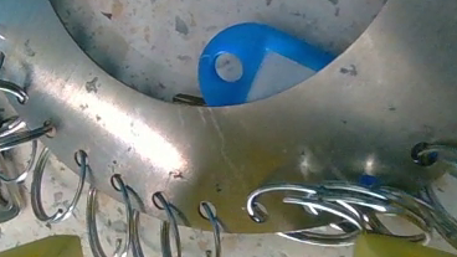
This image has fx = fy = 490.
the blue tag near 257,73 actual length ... 3cm
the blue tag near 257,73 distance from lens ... 10cm
